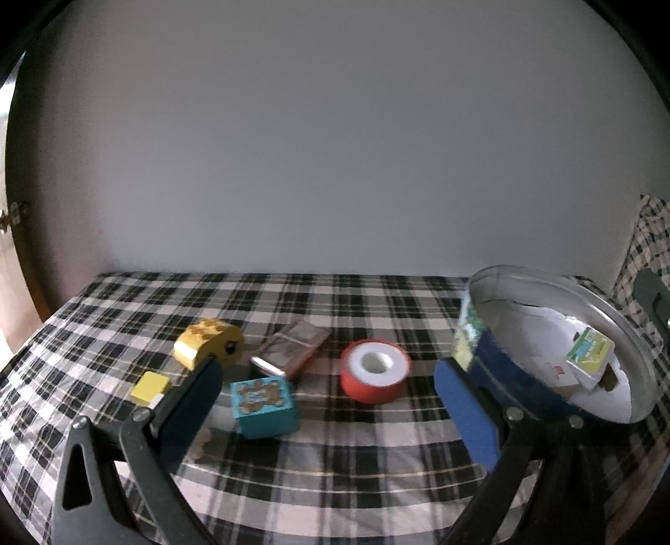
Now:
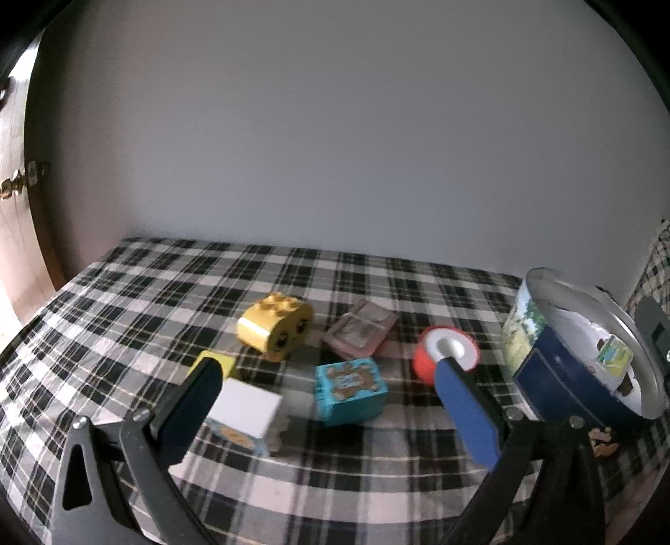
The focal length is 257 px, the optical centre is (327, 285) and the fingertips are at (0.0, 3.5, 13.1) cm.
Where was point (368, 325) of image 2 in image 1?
[294, 343]
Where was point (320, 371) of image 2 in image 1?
[233, 387]
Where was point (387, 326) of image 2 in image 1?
[314, 343]
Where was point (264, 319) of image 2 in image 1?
[193, 342]
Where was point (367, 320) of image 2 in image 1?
[295, 339]
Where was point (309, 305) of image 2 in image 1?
[239, 328]
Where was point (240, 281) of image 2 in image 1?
[192, 309]
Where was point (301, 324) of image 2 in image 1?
[231, 346]
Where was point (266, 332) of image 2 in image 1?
[193, 353]
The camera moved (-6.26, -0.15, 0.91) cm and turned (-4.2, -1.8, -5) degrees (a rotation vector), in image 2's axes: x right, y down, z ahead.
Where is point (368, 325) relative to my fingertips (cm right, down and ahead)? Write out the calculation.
Match in image 1: (294, 343)
Lens distortion: small
Corrected for the turn = (294, 343) rotated by (4.2, 1.8, 5) degrees = (299, 321)
Shift in x = 299 - 368 = -69 px
Pixels from centre = 299 - 327 = -28 px
Depth = (focal length × move right - pixels from centre × move ahead) / shift = (257 × (-6.26) - (-28) × 0.91) / (-69) = (-1608.82 - (-25.48)) / (-69) = -1583.34 / (-69) = 22.9 cm
Right of the camera = (x - centre x) × depth / focal length = (368 - 327) × 22.9 / 257 = 3.7 cm
Down from the camera = (y - centre y) × depth / focal length = (325 - 285) × 22.9 / 257 = 3.6 cm
Offset = (right, down, depth) - fingertips = (3.7, 3.6, 22.9) - (0.0, 3.5, 13.1) = (3.7, 0.1, 9.8) cm
Is that point where the fingertips would close? no
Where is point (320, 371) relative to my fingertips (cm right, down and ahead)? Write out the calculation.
Match in image 1: (233, 387)
Lens distortion: too large to triangulate
Depth by eye ≈ 16.1 cm
Right of the camera ≈ -0.4 cm
Down from the camera ≈ 5.6 cm
Offset = (right, down, depth) - fingertips = (-0.4, 5.6, 16.1) - (0.0, 3.5, 13.1) = (-0.4, 2.1, 3.0) cm
Is that point where the fingertips would close? no
